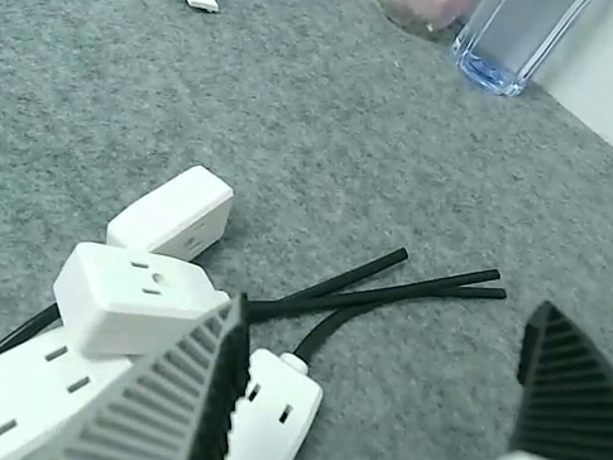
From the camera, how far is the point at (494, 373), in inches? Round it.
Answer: 9 in
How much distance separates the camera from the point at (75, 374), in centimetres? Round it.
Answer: 15 cm
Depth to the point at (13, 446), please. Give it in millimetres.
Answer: 131 mm
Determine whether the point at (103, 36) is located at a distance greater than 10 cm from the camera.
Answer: yep
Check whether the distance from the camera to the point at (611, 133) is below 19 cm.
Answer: nope
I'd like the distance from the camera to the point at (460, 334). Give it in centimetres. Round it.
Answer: 22 cm
